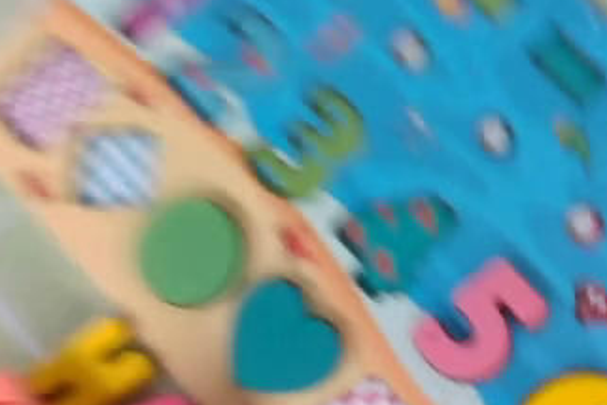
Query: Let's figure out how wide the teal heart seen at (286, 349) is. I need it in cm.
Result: 3.3 centimetres
